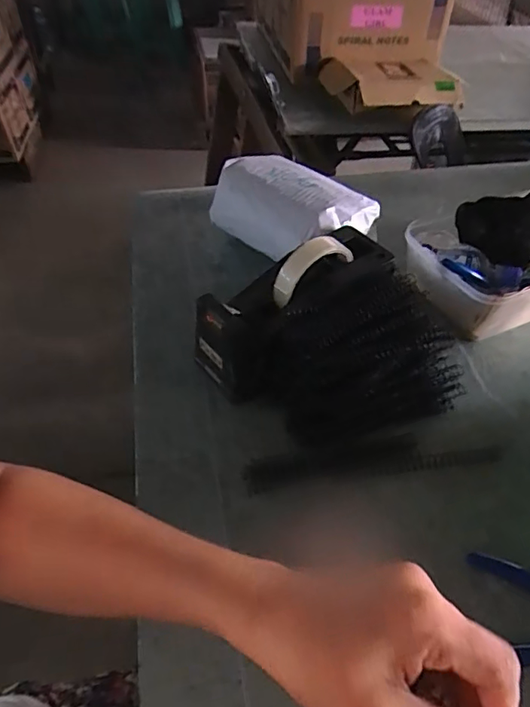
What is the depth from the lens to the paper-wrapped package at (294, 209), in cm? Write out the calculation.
Edges: (223, 167), (375, 238)
Physical size across the view: about 20.4 cm
Size in the image = sqrt((375 - 223)^2 + (238 - 167)^2) = 168 px
Focal length: about 510 px
Depth = focal length * physical size / size in the image = 510 * 20.4 / 168 = 61.9 cm
